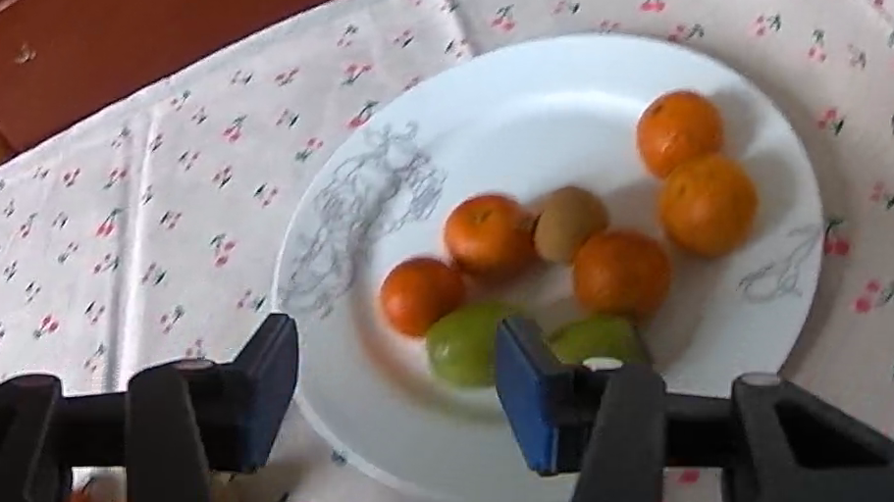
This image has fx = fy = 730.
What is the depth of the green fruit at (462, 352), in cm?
23.2
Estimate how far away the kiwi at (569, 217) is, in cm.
24.6
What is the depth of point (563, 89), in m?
0.30
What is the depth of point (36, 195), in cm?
42.4
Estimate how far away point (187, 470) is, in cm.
6.9
